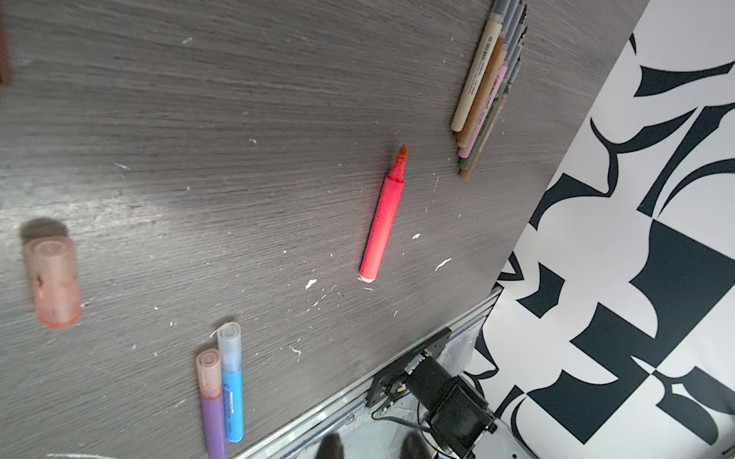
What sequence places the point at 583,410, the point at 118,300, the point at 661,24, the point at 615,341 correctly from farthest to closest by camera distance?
the point at 583,410 > the point at 615,341 > the point at 661,24 > the point at 118,300

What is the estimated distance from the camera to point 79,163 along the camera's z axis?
144mm

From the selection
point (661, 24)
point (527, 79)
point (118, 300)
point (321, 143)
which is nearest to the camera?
point (118, 300)

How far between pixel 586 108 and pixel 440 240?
336 millimetres

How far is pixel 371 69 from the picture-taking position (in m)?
0.23

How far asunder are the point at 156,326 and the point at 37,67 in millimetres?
134

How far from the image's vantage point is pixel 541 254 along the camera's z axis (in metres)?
0.72

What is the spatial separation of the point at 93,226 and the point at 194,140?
0.06 m

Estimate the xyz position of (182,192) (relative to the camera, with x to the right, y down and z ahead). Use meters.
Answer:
(-0.091, -0.017, 0.179)

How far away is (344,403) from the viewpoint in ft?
1.56

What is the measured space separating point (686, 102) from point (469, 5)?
1.654 ft

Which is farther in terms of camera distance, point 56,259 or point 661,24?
point 661,24

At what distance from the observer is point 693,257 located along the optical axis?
56.7 centimetres

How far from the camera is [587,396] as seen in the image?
0.69 metres

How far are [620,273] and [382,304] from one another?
0.48 metres

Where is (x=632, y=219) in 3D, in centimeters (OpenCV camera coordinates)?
(44.3, -1.4, 61.6)

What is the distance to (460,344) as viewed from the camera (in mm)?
737

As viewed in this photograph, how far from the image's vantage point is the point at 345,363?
0.42 metres

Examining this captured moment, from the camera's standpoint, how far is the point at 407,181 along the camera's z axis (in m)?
0.32

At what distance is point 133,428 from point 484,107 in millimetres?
352

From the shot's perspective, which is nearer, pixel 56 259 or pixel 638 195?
pixel 56 259

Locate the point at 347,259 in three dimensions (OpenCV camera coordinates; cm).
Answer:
(-1.7, 2.5, 31.4)

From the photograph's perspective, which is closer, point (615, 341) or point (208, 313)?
point (208, 313)
